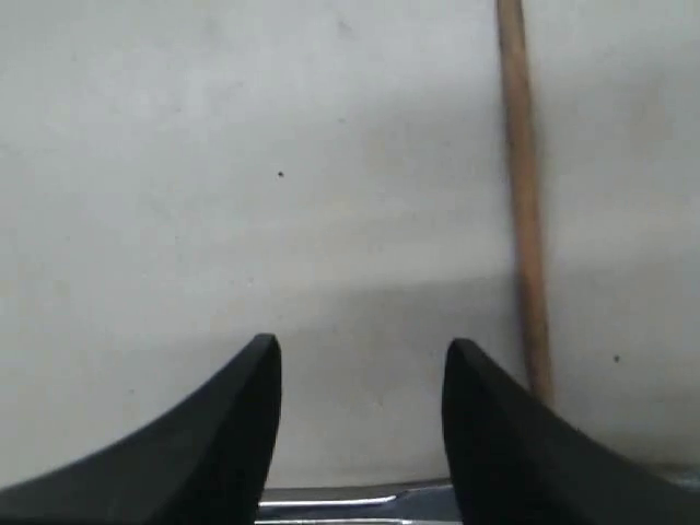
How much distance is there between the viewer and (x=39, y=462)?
195 millimetres

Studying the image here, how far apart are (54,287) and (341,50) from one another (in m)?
0.118

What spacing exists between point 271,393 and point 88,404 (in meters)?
0.110

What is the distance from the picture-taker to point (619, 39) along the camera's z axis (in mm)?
128

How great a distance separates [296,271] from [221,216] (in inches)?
1.08

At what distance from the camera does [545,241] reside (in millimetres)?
144

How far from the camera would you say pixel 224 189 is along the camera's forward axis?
6.15 inches

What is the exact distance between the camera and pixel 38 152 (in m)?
0.164

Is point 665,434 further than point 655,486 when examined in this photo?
Yes

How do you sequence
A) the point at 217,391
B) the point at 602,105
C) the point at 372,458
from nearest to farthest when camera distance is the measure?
1. the point at 217,391
2. the point at 602,105
3. the point at 372,458

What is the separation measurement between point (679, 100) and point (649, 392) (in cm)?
7.8

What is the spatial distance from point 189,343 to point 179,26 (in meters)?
0.094

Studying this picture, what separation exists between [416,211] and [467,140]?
2.3 centimetres

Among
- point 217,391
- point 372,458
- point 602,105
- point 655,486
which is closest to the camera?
point 655,486

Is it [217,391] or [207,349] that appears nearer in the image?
[217,391]

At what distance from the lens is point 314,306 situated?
0.528 feet

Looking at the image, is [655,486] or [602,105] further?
[602,105]

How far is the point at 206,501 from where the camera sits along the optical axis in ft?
0.214

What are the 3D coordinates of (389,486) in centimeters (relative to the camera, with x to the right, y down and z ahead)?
(1.3, 7.8, 17.1)

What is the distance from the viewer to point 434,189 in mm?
146

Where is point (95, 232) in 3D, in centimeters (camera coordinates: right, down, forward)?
(-7.8, -0.2, 16.7)

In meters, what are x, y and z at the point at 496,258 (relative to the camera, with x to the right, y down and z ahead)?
(0.040, 0.005, 0.148)

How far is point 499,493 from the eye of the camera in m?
0.081
